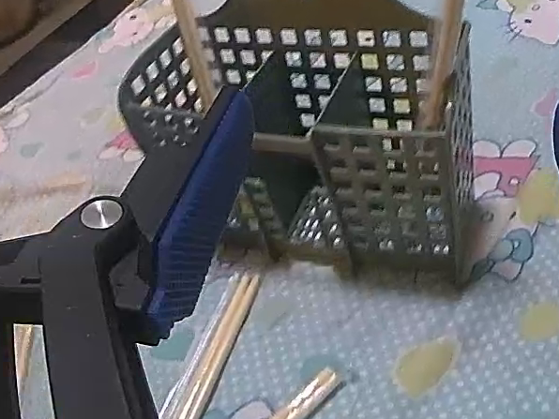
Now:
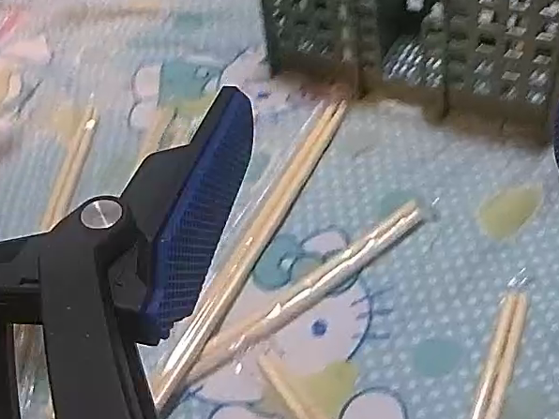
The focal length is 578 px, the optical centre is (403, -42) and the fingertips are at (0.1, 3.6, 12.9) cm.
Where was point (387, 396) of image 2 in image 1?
out of view
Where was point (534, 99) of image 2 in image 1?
[438, 250]
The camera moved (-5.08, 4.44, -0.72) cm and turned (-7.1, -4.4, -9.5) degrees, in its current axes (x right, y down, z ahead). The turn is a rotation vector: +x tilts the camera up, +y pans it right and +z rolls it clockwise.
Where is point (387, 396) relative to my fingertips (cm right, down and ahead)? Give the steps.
Match in image 1: out of view, so can't triangulate
Estimated depth ≈ 17.3 cm
Right of the camera ≈ -0.6 cm
Down from the camera ≈ 16.7 cm
From the fingertips = (right, down, depth) - fingertips = (-0.6, 16.7, 17.3) - (0.1, 3.6, 12.9) = (-0.7, 13.1, 4.4) cm
Between the fingers? no
